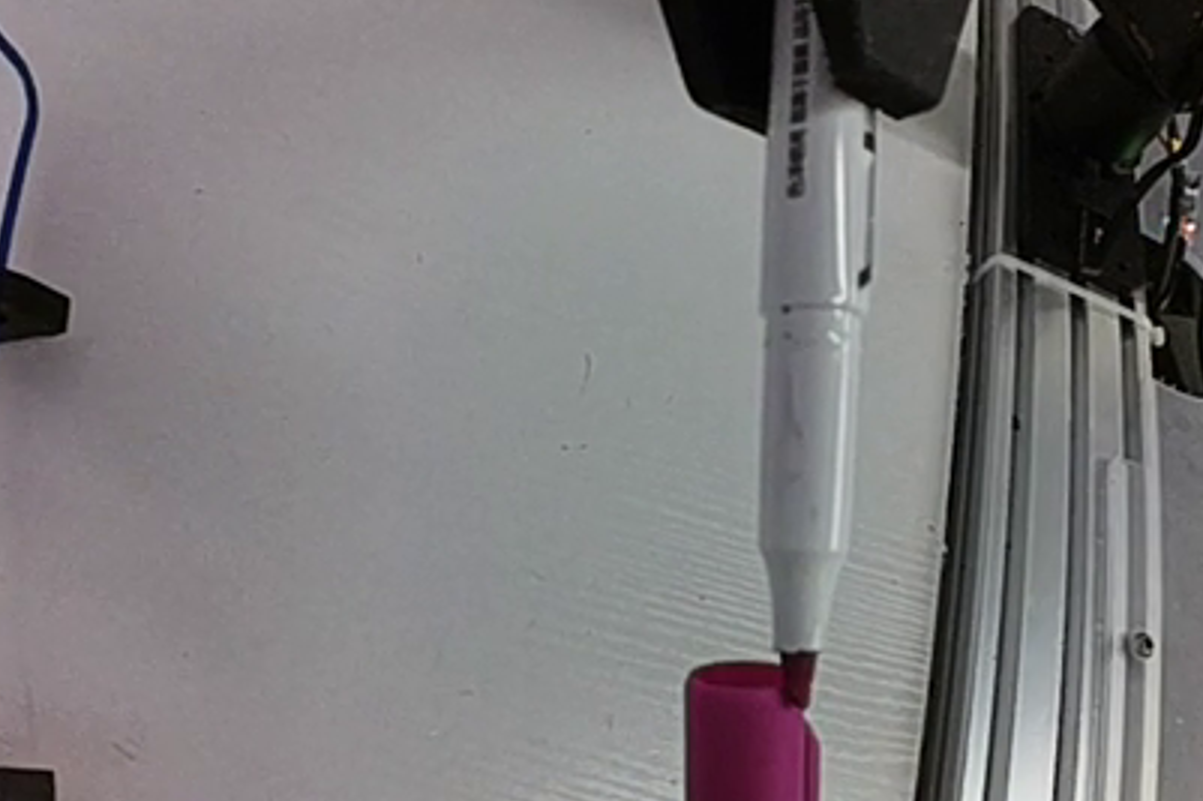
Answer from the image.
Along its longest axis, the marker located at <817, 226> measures 2 in.
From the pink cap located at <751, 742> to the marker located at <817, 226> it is 2 in.
